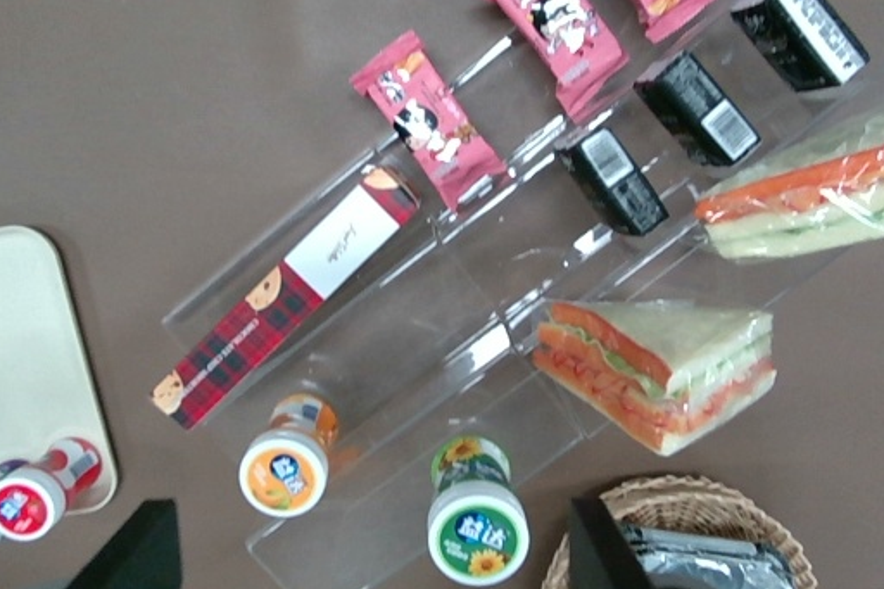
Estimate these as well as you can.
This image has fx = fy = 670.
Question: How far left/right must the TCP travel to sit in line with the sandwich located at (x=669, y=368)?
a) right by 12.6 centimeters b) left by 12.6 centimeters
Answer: a)

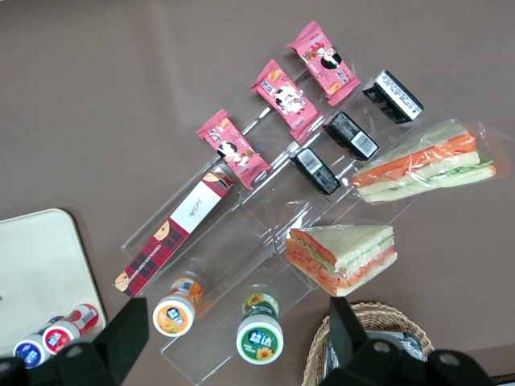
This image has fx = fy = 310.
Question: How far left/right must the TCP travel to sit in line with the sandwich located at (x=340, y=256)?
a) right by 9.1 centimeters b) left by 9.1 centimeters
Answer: a)

